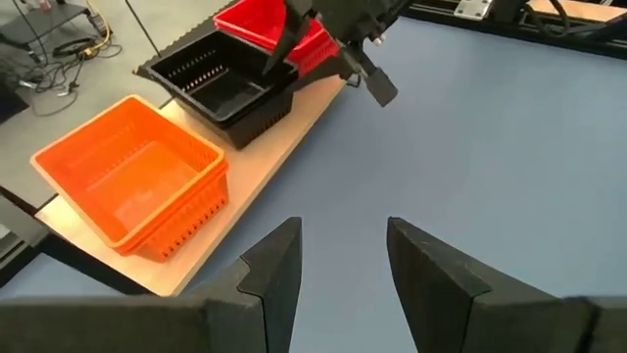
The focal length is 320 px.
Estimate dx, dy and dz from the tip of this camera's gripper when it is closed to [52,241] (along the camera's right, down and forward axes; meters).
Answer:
(-0.153, 0.015, 0.061)

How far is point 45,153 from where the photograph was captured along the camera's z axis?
0.953 feet

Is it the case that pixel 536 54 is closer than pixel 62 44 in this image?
Yes

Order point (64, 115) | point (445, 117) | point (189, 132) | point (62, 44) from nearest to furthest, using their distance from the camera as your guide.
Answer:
point (189, 132), point (445, 117), point (64, 115), point (62, 44)

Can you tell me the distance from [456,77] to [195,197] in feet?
1.47

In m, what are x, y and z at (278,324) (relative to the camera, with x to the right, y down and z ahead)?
(-0.008, 0.032, 0.070)

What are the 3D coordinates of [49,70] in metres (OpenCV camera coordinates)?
(-1.920, -0.789, 2.259)

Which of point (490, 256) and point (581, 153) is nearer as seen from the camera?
point (490, 256)

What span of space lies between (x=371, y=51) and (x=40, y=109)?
92.70 inches

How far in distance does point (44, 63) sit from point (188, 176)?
2816 millimetres

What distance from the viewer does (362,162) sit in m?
0.42

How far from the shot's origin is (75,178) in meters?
0.32

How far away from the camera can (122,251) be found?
234mm

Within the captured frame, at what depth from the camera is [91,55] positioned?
2367mm

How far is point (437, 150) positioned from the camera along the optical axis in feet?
1.39

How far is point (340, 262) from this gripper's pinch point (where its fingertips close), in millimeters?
236

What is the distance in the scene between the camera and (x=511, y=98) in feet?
1.56

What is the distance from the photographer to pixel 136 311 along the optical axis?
0.114 feet

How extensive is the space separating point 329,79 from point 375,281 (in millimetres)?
280

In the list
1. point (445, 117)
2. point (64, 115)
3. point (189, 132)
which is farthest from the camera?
point (64, 115)

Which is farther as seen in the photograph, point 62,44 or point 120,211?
point 62,44

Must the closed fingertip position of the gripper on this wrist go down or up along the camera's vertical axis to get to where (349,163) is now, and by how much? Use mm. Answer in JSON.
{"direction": "up", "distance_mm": 41}

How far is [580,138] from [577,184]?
86mm

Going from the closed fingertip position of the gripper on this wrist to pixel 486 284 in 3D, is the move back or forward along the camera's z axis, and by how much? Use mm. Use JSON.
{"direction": "back", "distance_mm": 48}

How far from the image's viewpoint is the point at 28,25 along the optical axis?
7.890 feet

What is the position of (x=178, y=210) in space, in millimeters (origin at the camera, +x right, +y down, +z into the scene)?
(-115, 25, 264)

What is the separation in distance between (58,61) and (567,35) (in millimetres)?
3012
